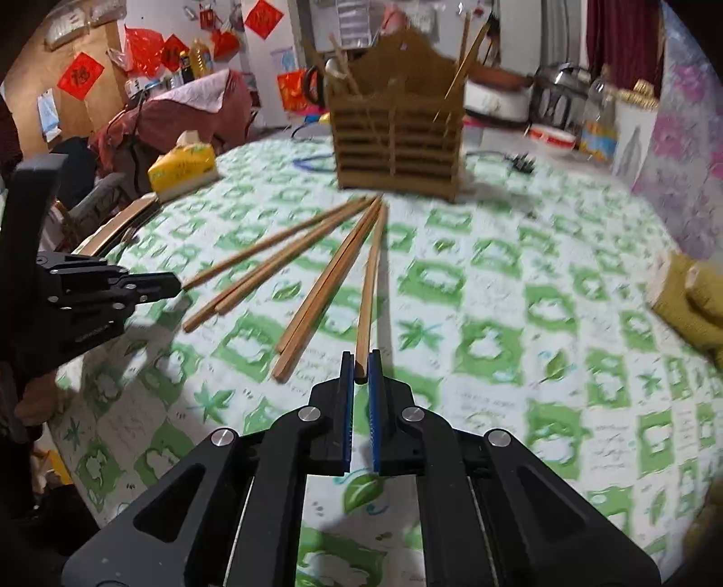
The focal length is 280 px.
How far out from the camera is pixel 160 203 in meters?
0.352

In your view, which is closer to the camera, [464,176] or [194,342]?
[194,342]

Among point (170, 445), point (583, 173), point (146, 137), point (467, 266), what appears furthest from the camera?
point (146, 137)

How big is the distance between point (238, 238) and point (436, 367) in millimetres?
215

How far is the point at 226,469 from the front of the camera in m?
0.050

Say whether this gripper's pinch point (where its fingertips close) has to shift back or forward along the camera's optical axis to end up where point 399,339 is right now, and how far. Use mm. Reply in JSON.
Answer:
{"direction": "forward", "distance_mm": 31}

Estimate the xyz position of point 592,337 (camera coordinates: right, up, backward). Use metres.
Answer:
(0.161, -0.033, -0.142)

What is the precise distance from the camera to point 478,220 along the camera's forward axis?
0.250m

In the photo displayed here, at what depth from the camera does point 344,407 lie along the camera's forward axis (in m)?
0.083

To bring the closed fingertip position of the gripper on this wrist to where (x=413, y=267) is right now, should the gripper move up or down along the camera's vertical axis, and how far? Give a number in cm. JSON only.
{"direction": "up", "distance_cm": 5.3}

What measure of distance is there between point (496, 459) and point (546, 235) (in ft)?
0.821

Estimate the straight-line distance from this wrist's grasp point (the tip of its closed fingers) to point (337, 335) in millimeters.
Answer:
41

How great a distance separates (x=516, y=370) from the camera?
0.136 meters

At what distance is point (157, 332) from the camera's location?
168 mm

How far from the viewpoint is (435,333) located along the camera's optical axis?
0.528ft

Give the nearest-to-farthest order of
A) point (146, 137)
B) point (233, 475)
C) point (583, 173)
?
point (233, 475) → point (583, 173) → point (146, 137)

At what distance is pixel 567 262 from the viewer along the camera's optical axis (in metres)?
0.199

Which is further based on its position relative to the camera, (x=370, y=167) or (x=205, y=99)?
(x=205, y=99)

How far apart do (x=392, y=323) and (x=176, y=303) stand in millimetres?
172

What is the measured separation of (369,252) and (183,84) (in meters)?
1.942

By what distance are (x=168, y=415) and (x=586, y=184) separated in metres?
0.606

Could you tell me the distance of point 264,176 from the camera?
0.373m

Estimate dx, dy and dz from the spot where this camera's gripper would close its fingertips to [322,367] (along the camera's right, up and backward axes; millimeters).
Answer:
(-23, -7, -21)

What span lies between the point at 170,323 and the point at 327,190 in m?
0.230

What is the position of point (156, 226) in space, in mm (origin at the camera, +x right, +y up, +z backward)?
(-280, 86, -297)

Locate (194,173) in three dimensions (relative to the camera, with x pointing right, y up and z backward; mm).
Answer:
(-271, 189, -363)
